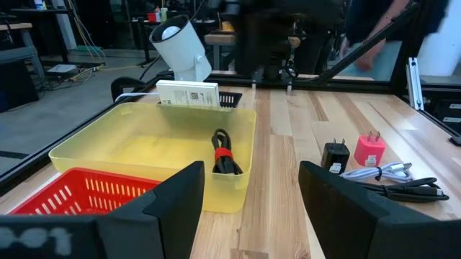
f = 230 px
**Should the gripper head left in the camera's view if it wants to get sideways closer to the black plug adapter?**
no

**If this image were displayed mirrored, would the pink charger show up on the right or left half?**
left

